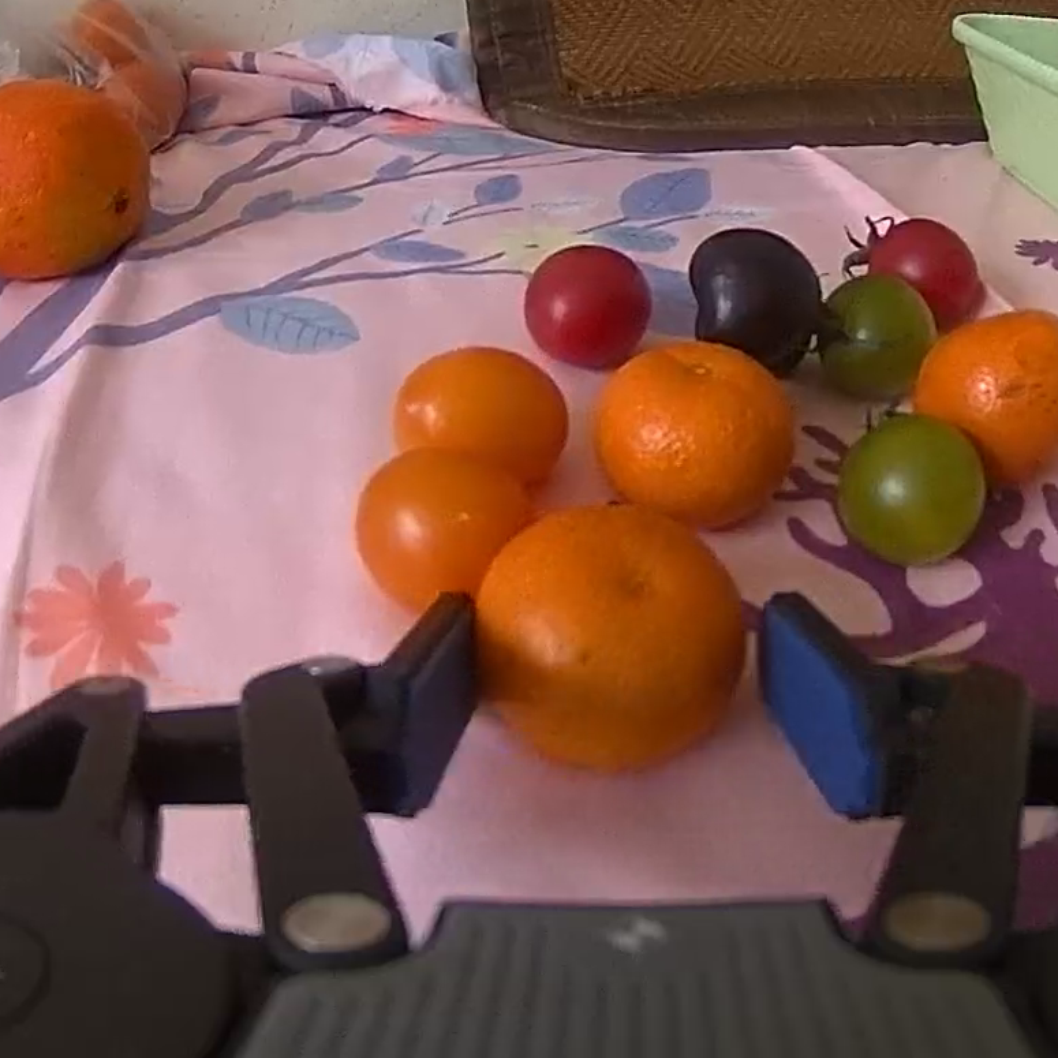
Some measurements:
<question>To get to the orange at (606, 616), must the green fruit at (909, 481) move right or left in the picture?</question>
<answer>left</answer>
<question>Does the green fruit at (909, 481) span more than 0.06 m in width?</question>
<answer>nope</answer>
